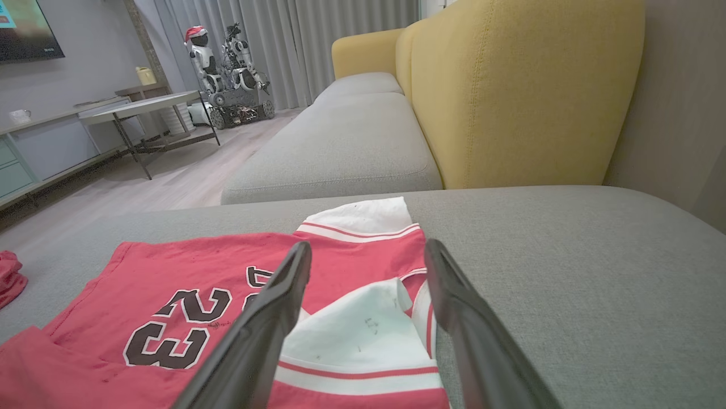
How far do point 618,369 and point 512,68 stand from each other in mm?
459

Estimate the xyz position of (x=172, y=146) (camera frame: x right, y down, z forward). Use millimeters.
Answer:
(-1561, -662, 2254)

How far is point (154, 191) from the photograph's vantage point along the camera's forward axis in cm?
171.8

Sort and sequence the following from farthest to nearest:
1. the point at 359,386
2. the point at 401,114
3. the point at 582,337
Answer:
the point at 401,114 > the point at 582,337 > the point at 359,386

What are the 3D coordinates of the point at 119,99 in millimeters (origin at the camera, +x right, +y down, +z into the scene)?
(-2105, -1104, 2325)

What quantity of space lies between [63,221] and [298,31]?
2978 mm

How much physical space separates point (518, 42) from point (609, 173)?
0.333 metres

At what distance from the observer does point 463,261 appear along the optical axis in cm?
30.0

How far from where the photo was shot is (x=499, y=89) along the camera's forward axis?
18.90 inches

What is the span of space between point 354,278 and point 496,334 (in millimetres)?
229

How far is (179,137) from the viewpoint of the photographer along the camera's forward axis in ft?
9.387

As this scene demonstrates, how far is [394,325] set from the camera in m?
0.214

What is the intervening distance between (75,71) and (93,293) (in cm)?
313.2

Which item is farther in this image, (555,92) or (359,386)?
(555,92)

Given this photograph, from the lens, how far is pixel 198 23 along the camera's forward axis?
10.444ft

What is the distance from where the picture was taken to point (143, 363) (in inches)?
9.61

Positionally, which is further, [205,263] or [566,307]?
[205,263]

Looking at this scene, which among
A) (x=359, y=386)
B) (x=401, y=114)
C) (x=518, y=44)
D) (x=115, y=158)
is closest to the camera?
(x=359, y=386)

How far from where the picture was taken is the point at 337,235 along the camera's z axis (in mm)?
340

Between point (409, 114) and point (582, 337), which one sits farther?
point (409, 114)

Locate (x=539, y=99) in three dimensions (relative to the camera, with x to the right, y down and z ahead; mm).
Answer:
(306, -223, 477)

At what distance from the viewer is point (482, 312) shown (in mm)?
75

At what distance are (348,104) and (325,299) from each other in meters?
1.155
